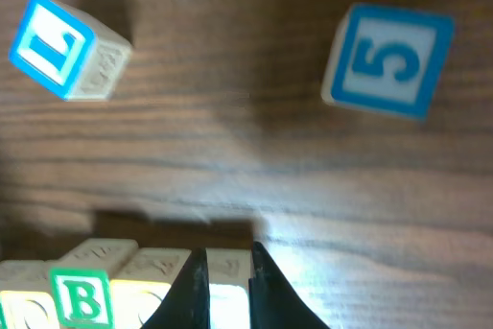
Prompt: What lateral offset separates the blue cube near [391, 43] from the gripper's fingertips, in inches? No need to be exact. Write numbers in words.
Response: two inches to the right

